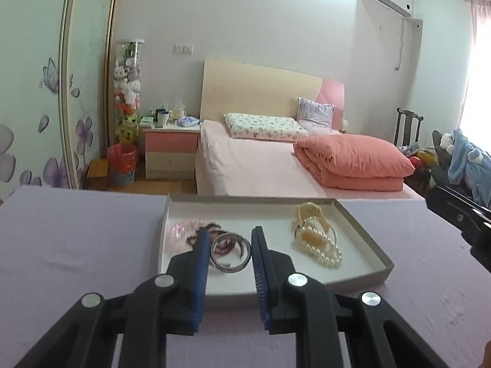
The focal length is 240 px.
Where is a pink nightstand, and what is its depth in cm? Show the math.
Position in the image: (171, 146)
Endpoints: (171, 124), (171, 179)
Size in the image = 179 - 124 = 55 px
True size ≈ 46.5 cm
Distance from the camera = focal length × true size / size in the image = 240 × 46.5 / 55 = 202.9 cm
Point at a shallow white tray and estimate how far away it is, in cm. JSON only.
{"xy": [365, 267], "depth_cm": 32.5}
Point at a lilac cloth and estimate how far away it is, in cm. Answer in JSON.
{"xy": [52, 246], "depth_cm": 28.0}
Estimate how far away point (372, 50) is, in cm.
221.1
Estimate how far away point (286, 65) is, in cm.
216.3
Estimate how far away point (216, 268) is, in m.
0.309
